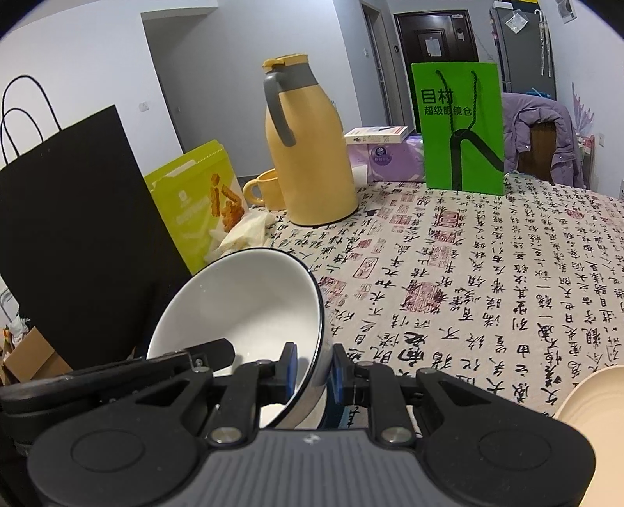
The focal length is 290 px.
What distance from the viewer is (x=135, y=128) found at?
6.411 feet

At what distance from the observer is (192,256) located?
1.572ft

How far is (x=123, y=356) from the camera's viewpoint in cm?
36.0

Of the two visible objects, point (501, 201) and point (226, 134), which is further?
point (226, 134)

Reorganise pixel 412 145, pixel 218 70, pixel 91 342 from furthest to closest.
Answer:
pixel 218 70 → pixel 412 145 → pixel 91 342

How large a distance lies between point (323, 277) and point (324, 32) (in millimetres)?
2897

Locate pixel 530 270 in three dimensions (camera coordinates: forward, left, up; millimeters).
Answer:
(316, -300, 15)

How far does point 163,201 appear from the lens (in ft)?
1.36

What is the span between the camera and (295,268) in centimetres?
14.5

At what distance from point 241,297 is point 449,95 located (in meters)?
0.54

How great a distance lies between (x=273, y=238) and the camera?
21.48 inches

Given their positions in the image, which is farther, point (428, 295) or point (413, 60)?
point (413, 60)

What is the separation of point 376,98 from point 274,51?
1275 mm

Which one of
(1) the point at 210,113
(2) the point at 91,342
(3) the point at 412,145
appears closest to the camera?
(2) the point at 91,342

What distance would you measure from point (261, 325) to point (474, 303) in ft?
0.84

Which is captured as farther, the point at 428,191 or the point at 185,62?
the point at 185,62

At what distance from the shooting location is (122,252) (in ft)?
1.16

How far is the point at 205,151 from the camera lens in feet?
1.64

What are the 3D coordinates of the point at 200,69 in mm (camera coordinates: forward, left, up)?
(2809, 1452, 2753)

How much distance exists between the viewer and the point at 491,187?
1.618ft

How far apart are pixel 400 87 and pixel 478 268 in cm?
453.7

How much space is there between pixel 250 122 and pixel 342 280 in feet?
11.15

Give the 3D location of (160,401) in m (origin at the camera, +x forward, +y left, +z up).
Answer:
(0.071, 0.044, -0.035)
